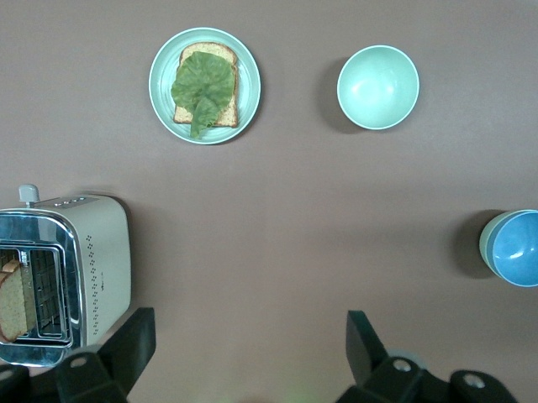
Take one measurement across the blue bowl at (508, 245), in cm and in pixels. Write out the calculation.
Actual size ≈ 12.7 cm
Edges: (509, 213), (509, 282)
Size in pixels = 282 - 213 = 69 px
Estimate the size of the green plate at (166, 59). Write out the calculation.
Actual size ≈ 20.0 cm
Edges: (204, 28), (204, 143)
Size in pixels = 143 - 28 = 115 px
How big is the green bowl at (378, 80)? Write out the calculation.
Actual size ≈ 13.6 cm
Edges: (378, 45), (378, 129)
Size in pixels = 129 - 45 = 84 px
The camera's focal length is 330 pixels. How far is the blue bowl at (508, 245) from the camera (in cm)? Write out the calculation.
Distance from the camera = focal length × actual size / size in pixels = 330 × 12.7 / 69 = 60.7 cm
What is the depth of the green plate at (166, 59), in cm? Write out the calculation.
Distance from the camera = focal length × actual size / size in pixels = 330 × 20.0 / 115 = 57.4 cm
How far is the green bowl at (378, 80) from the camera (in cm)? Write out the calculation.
Distance from the camera = focal length × actual size / size in pixels = 330 × 13.6 / 84 = 53.4 cm
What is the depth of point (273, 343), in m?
0.68
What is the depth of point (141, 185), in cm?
63.3
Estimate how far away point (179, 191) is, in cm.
63.3
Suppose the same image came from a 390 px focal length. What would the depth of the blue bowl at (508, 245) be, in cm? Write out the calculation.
Distance from the camera = focal length × actual size / size in pixels = 390 × 12.7 / 69 = 71.8 cm
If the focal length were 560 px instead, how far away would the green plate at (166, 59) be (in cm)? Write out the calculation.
Distance from the camera = focal length × actual size / size in pixels = 560 × 20.0 / 115 = 97.4 cm
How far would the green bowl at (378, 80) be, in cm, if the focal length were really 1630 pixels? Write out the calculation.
Distance from the camera = focal length × actual size / size in pixels = 1630 × 13.6 / 84 = 263.9 cm
